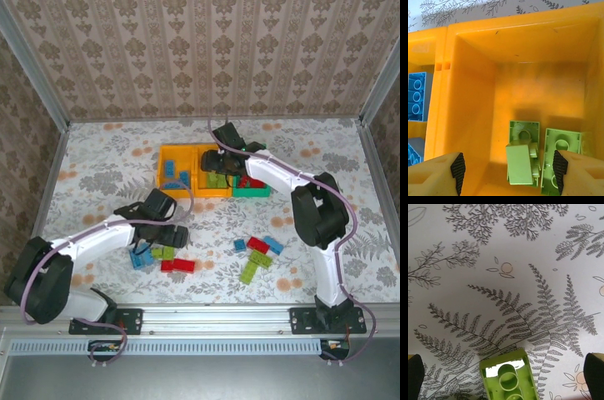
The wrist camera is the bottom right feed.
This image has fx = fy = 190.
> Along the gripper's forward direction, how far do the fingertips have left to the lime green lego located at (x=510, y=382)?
0.6in.
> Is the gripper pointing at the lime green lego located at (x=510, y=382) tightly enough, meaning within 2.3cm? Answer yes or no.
No.
